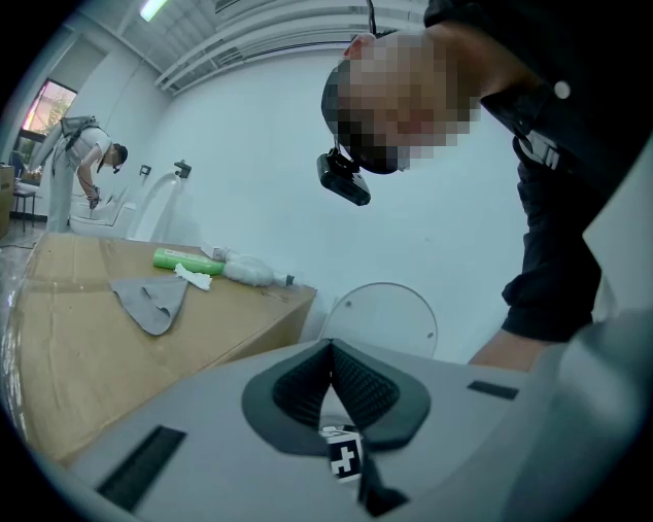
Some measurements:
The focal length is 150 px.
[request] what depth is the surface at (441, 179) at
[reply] 23.2 inches
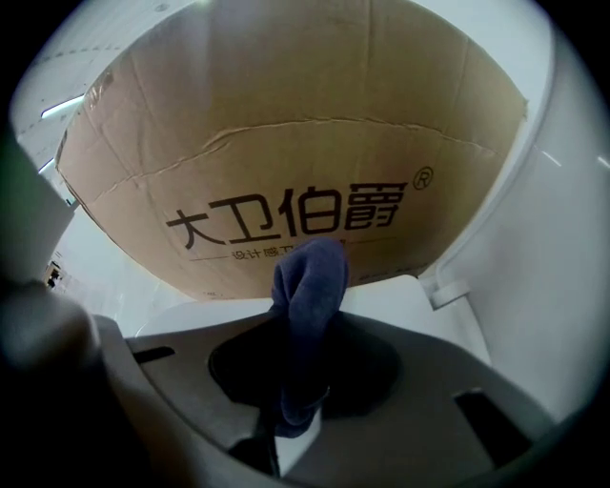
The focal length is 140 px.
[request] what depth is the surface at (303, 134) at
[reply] 4.6 inches
